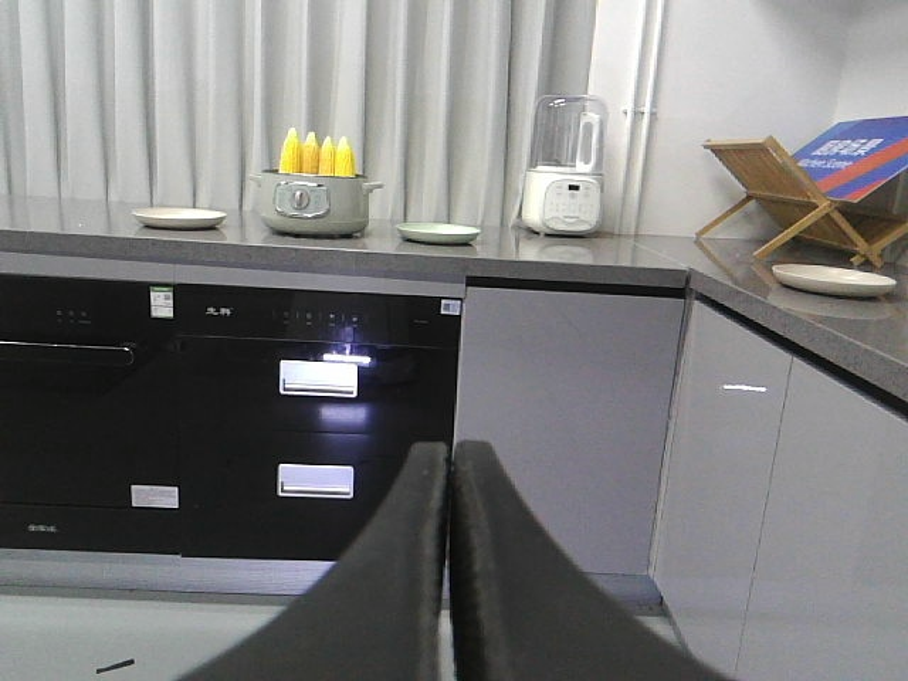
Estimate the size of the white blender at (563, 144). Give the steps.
Actual size: about 35.7 cm
Edge pixels: (560, 232), (566, 95)
Apparent size = sqrt((566 - 560)^2 + (232 - 95)^2) = 137 px
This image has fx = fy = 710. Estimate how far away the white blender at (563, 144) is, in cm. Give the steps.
Depth = focal length * actual size / apparent size = 710 * 35.7 / 137 = 185.0 cm
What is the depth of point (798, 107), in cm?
199.8
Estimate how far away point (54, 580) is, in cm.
162.0
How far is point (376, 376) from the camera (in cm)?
150.9
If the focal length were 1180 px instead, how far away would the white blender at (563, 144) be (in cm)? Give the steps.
Depth = focal length * actual size / apparent size = 1180 * 35.7 / 137 = 307.5 cm
